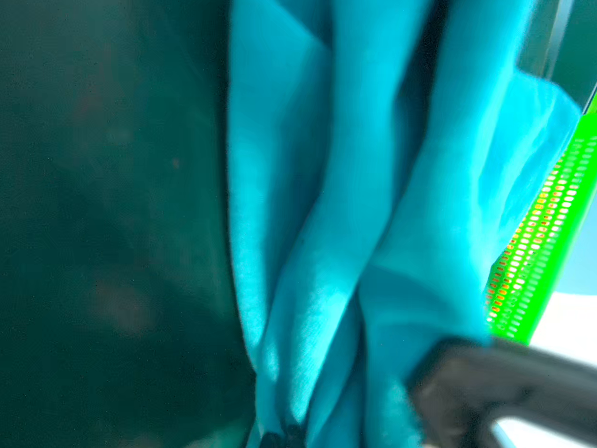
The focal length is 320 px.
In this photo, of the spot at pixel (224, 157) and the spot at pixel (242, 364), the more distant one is the spot at pixel (242, 364).
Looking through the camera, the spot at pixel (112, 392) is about 5.9 cm away.
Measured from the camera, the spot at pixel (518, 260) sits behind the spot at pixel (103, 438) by 34.3 cm.
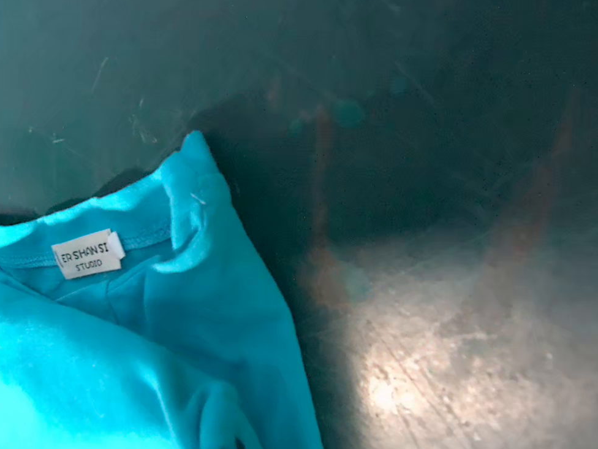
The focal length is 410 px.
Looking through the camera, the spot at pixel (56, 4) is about 13.6 cm away.
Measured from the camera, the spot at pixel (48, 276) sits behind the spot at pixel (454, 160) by 5.0 cm.
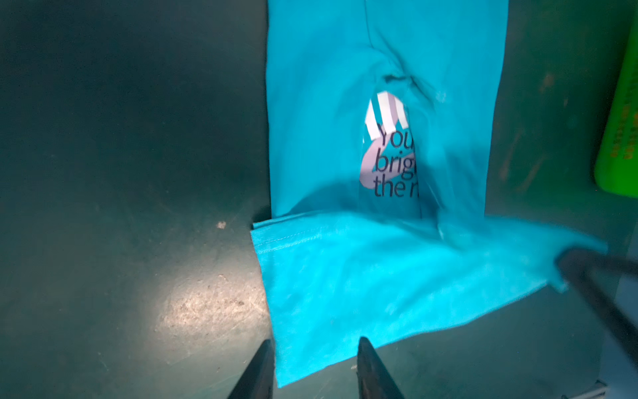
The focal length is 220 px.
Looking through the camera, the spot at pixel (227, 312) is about 18.2 cm away.
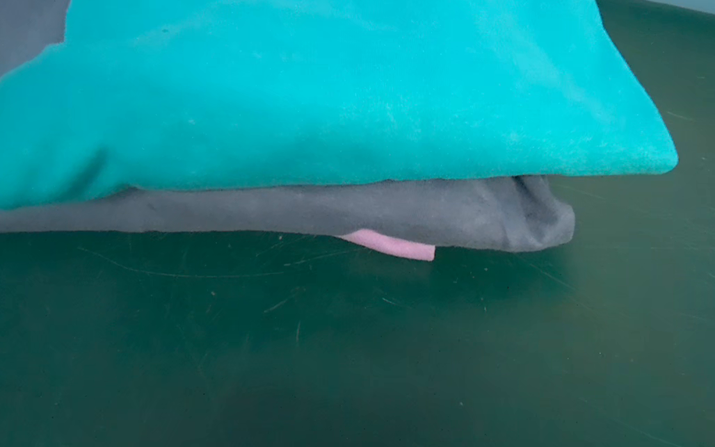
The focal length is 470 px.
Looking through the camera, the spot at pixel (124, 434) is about 16.2 cm away.
